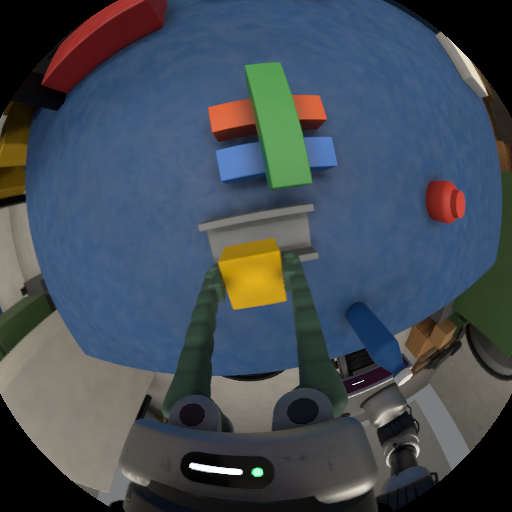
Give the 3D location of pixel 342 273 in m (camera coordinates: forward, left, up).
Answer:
(0.334, -0.181, -0.037)

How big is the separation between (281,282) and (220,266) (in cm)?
5.8

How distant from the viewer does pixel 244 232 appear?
299 mm

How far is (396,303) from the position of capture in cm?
36.8

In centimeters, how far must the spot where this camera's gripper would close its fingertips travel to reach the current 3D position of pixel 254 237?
13.7

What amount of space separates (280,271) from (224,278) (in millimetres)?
51

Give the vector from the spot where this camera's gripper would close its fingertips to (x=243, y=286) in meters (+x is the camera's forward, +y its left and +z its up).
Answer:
(-0.011, 0.009, -0.014)

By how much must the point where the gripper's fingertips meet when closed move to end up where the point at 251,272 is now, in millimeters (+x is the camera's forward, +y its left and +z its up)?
(-17, 1, 0)

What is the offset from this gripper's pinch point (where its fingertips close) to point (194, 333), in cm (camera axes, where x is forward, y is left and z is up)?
(-9.0, 3.0, -2.6)

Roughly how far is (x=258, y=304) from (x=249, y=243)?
0.063 metres

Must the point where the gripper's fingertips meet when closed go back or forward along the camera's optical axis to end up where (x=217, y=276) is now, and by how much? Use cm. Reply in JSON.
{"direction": "back", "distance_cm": 2.1}

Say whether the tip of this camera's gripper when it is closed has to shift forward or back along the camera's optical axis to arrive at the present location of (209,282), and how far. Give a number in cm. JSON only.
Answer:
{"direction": "back", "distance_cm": 3.0}

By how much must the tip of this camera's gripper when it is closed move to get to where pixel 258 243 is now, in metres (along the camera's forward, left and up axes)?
(0.003, -0.005, 0.027)

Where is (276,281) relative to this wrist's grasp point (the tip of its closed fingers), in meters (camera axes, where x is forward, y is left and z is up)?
(-0.013, -0.022, -0.009)

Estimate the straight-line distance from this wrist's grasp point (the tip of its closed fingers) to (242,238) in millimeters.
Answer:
138

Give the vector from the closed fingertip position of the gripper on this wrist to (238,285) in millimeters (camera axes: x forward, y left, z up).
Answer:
(-12, 13, -13)

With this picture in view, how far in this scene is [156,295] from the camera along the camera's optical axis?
0.348 meters

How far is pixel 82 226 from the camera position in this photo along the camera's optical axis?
0.291 meters

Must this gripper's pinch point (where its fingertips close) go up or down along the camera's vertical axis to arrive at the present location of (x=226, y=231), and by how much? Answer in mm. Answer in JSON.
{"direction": "up", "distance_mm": 57}

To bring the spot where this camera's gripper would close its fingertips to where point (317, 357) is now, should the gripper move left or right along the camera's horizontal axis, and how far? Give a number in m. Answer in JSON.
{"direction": "right", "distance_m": 0.026}
